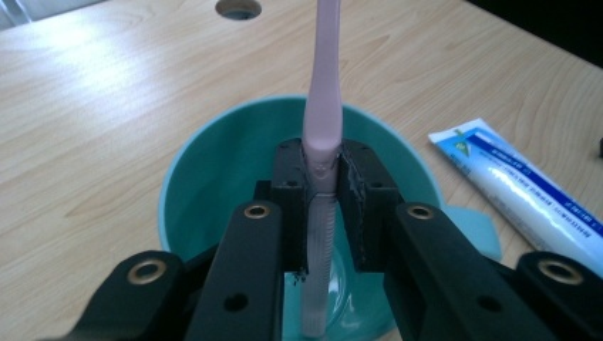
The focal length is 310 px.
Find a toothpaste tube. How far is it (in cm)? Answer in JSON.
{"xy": [553, 222], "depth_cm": 18.9}
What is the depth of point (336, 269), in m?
0.181
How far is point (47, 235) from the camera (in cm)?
17.8
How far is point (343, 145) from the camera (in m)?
0.105
